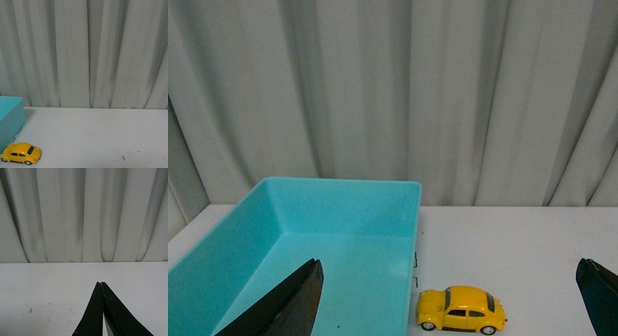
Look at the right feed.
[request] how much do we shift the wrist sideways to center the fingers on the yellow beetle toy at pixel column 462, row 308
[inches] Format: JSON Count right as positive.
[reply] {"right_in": 1.7}
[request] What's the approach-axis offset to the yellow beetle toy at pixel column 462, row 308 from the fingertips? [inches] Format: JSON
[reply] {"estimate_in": 6.7}
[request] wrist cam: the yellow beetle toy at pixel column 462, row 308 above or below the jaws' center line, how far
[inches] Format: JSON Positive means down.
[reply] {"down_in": 8.7}
